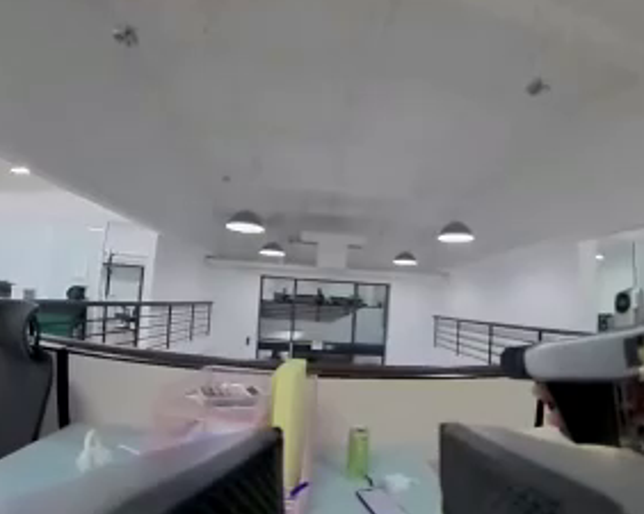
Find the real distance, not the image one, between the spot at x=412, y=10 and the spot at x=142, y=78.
2.86 meters
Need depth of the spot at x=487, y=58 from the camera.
2.74 meters
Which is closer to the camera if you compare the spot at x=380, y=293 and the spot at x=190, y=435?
The spot at x=190, y=435
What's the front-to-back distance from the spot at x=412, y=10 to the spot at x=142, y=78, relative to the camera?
0.97 meters
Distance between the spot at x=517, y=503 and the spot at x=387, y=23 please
3.29 meters
